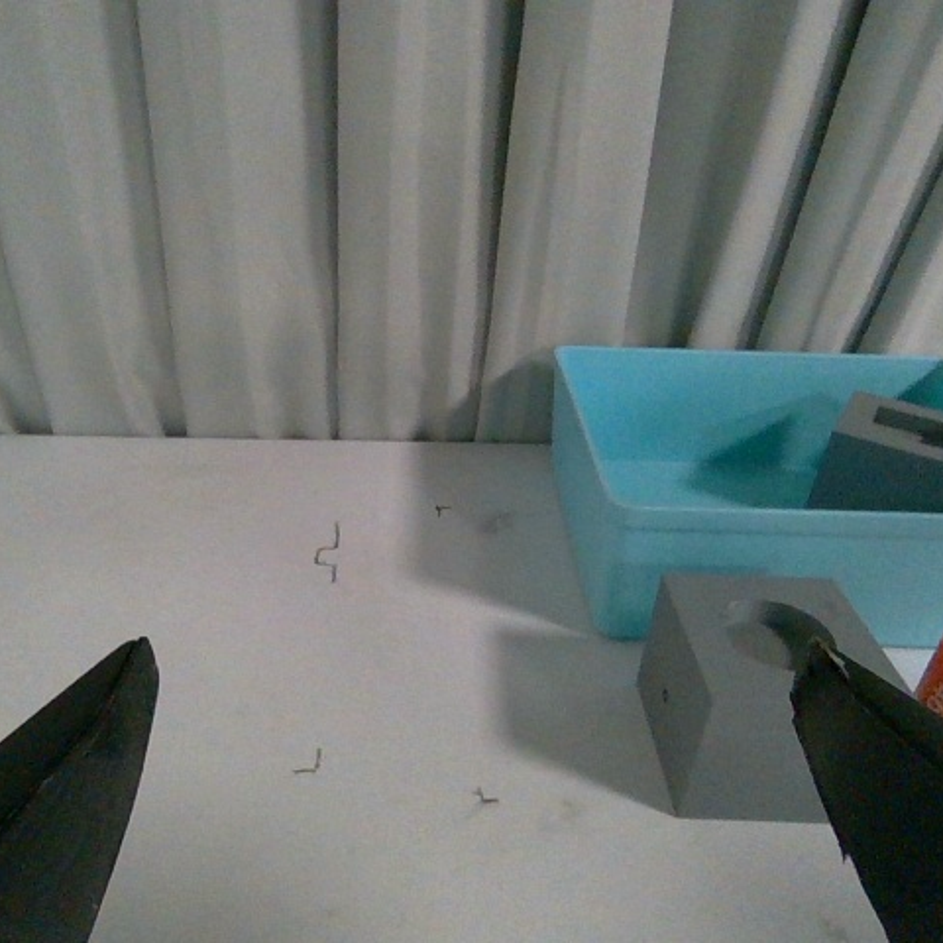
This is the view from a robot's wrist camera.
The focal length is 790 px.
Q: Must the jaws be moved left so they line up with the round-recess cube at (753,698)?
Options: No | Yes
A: No
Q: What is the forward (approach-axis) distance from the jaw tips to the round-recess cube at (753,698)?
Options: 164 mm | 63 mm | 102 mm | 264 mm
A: 164 mm
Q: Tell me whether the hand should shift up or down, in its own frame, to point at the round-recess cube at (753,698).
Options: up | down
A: down
